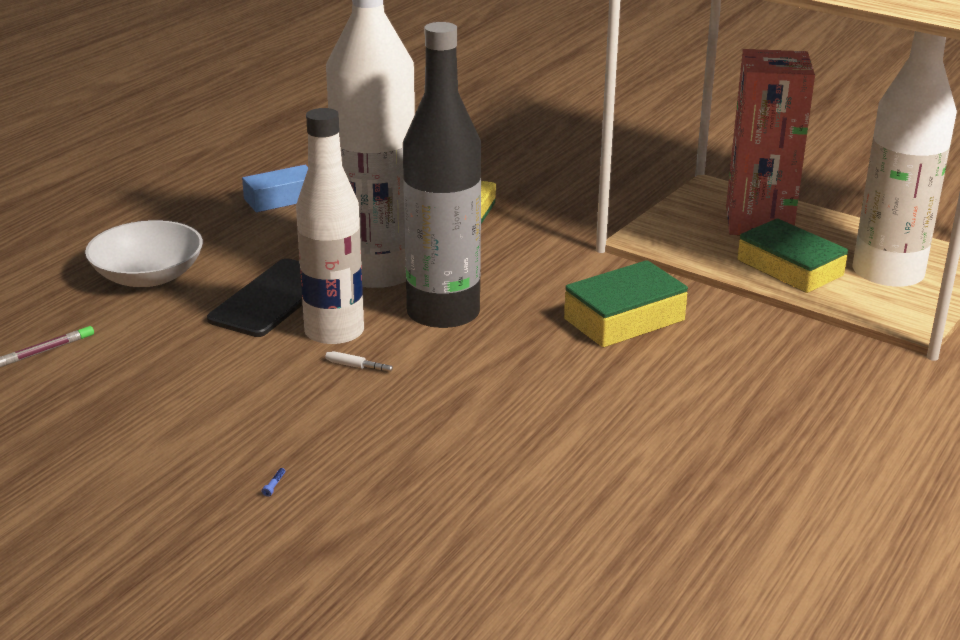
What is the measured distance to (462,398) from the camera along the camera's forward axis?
128.3 cm

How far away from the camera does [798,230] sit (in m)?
1.493

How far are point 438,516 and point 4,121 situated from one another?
1.034 metres

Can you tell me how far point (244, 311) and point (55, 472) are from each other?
290 mm

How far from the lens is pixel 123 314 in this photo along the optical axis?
1.413 m

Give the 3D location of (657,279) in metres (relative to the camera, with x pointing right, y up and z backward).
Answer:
(0.180, 0.041, -1.400)

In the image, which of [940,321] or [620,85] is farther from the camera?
[620,85]

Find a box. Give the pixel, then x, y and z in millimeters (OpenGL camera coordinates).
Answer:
(769, 137), at (313, 197, -1491)

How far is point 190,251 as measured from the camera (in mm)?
1497

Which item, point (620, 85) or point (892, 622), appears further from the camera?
point (620, 85)

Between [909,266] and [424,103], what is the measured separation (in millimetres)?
543

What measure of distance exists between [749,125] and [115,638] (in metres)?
0.858

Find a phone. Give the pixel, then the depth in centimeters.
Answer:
[262,301], 142.1 centimeters

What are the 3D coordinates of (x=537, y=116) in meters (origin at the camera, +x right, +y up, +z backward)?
(0.078, 0.278, -1.879)

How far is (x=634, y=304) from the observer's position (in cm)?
135.7

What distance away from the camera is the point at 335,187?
1.293 metres

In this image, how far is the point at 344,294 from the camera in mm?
1341

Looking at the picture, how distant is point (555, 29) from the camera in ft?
7.198

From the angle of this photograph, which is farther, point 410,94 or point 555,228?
point 555,228
